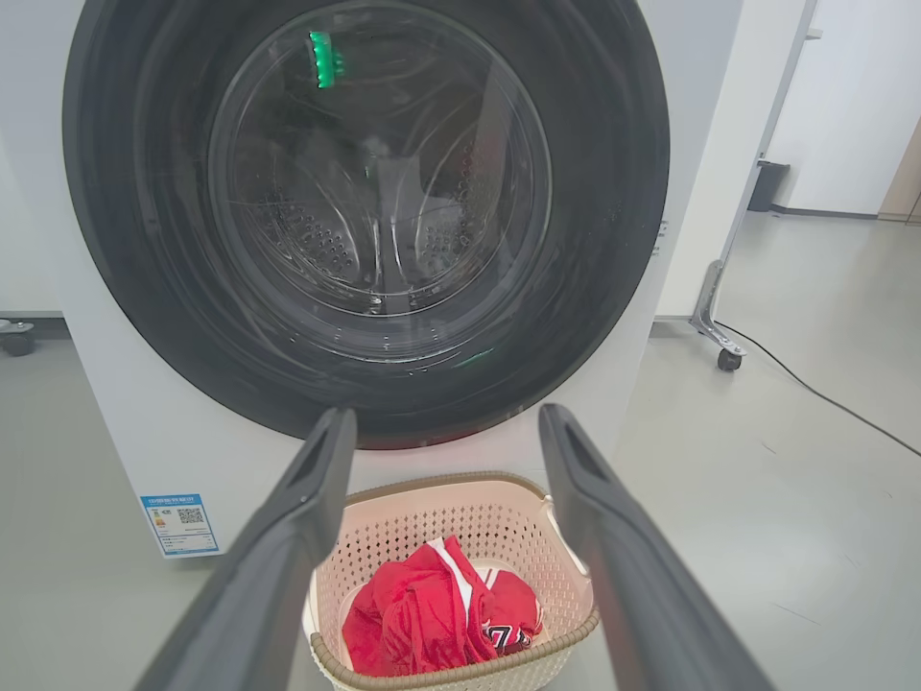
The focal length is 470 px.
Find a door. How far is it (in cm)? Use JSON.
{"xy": [366, 192], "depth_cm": 42.0}
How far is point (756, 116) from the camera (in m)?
0.942
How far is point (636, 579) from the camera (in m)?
0.062
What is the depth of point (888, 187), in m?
2.767
